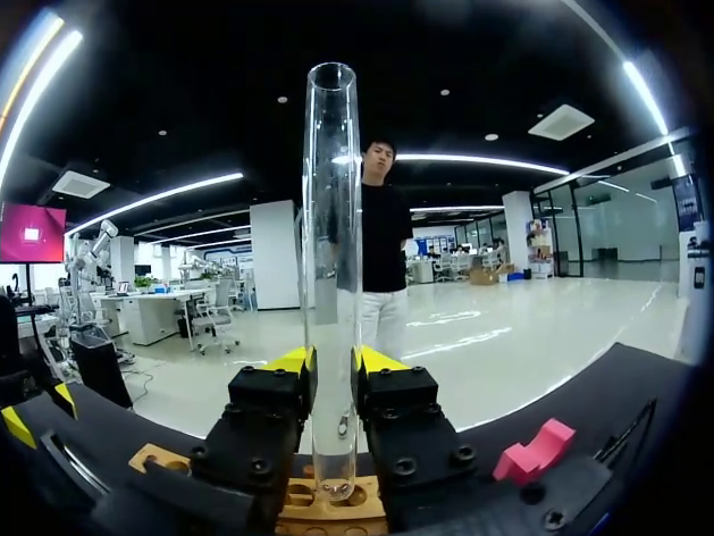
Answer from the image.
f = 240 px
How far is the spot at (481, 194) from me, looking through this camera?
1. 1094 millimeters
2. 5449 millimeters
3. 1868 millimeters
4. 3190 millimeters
2.
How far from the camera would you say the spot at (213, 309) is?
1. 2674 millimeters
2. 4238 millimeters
1.
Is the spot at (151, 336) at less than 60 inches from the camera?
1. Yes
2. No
2.
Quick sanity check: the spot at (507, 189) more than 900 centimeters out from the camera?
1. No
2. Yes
1.
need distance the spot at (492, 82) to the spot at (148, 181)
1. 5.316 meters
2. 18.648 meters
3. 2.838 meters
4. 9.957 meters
1.
